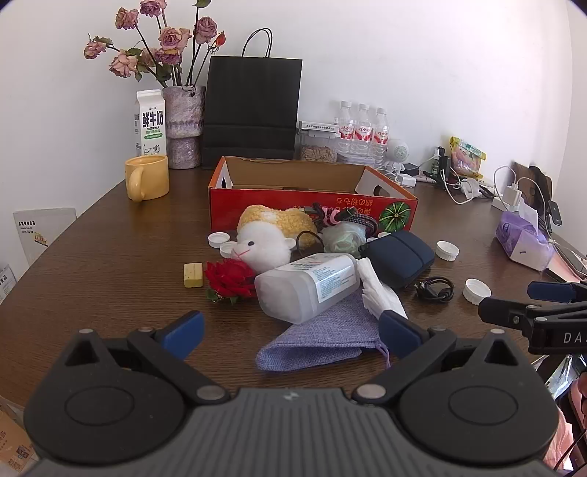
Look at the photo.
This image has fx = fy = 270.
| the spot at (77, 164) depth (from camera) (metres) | 0.730 |
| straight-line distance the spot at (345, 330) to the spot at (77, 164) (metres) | 1.030 |
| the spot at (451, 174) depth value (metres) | 0.890 |
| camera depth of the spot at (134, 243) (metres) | 0.354 |
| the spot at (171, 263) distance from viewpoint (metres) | 0.321 |
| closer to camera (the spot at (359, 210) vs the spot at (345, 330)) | spot at (345, 330) |
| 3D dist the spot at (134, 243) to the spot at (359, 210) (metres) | 0.339 |
